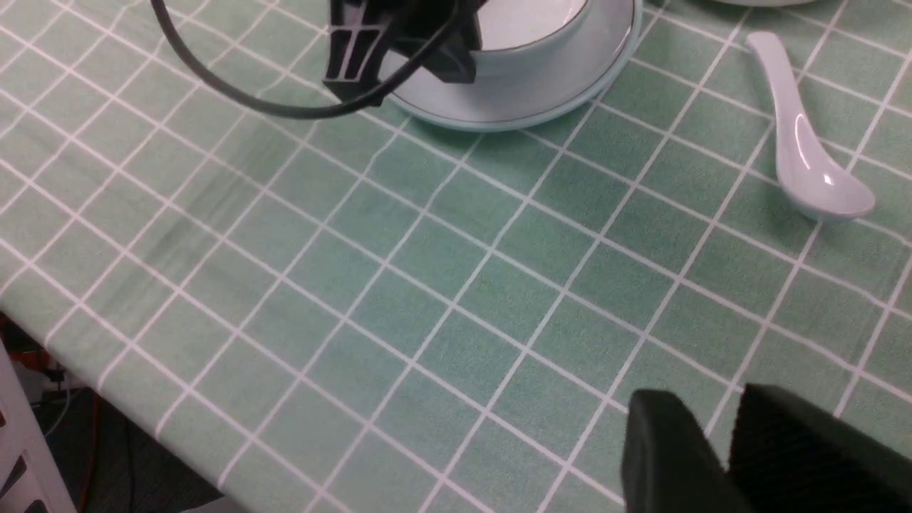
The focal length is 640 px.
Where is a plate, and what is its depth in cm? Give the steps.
Position in the image: (517, 100)
Edge pixels: (423, 120), (640, 31)
Size in the image = sqrt((640 - 423)^2 + (120 - 31)^2) = 235 px
Physical size ≈ 14.3 cm
Depth = focal length * physical size / size in the image = 640 * 14.3 / 235 = 38.9 cm
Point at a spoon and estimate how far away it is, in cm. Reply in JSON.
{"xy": [831, 197], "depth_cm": 34.1}
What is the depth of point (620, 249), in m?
0.37
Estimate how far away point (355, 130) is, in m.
0.42
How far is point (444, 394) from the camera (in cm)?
34.4
